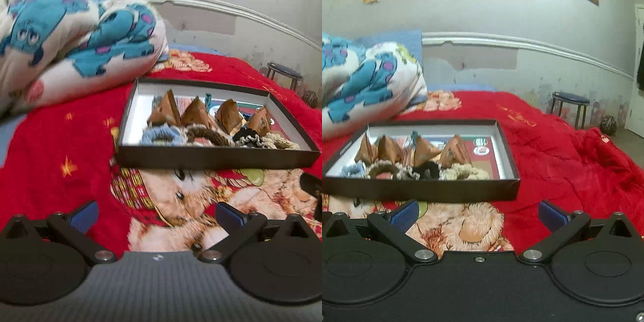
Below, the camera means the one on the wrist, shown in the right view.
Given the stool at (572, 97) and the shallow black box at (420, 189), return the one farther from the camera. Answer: The stool
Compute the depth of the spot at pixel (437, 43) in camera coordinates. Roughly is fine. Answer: 104 centimetres
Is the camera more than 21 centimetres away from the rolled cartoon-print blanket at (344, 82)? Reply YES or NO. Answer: YES
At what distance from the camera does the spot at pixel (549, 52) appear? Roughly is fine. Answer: 132 centimetres
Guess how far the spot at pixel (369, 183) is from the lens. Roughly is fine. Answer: 22 centimetres
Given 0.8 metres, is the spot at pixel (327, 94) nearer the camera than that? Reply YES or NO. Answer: YES
